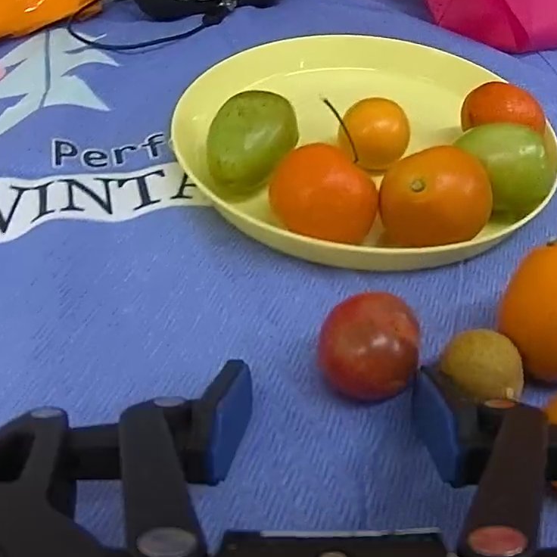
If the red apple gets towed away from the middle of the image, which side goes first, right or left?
Right.
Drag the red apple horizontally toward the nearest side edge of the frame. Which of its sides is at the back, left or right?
Left.
